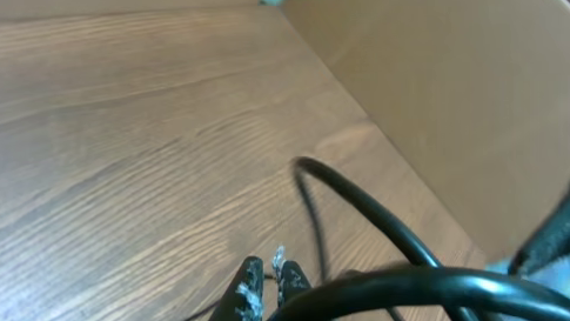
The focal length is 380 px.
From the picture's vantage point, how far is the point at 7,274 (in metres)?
0.368

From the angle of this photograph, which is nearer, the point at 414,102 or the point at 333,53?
the point at 414,102

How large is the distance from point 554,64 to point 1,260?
0.865 m

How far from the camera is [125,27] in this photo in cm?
62.7

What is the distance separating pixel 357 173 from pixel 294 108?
18.3 cm

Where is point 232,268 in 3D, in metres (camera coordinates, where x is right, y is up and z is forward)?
(-0.070, -0.142, 0.508)

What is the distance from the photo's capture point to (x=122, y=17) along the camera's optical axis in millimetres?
638

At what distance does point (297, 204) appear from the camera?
25.15 inches

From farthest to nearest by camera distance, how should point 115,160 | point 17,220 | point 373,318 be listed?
point 373,318, point 115,160, point 17,220

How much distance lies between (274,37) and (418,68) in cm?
33.2

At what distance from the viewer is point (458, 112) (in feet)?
2.644

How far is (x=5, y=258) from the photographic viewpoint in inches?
14.71

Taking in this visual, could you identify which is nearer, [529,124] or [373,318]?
[373,318]

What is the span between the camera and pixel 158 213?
491 mm

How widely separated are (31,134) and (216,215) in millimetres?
252

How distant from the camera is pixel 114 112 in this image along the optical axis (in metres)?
0.532

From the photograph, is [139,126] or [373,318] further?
[373,318]

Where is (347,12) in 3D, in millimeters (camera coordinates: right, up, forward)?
(144, 342, 868)

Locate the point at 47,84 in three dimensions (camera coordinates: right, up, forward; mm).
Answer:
(-316, 102, 495)

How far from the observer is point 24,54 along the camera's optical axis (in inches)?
19.59

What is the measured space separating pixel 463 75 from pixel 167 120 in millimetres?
588

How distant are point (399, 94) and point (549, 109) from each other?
28.6cm

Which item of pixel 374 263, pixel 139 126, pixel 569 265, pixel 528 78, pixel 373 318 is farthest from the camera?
pixel 569 265
